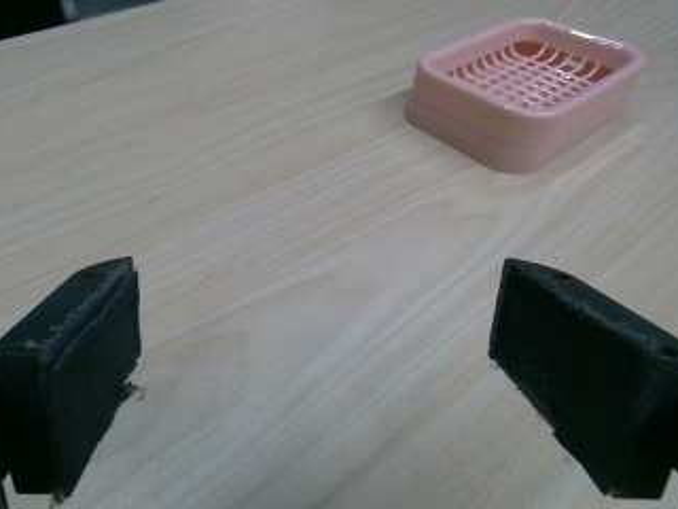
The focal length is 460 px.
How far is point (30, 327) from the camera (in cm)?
6.9
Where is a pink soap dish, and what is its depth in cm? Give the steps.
Position in the image: (520, 90)
Endpoints: (421, 63), (609, 122)
Span in the image = √((609 − 421)² + (122 − 63)²) = 197 px
Real span ≈ 11.5 cm
Distance from the camera = focal length × real span / span in the image = 460 × 11.5 / 197 = 26.9 cm
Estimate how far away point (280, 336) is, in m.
0.177
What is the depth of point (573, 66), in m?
0.286
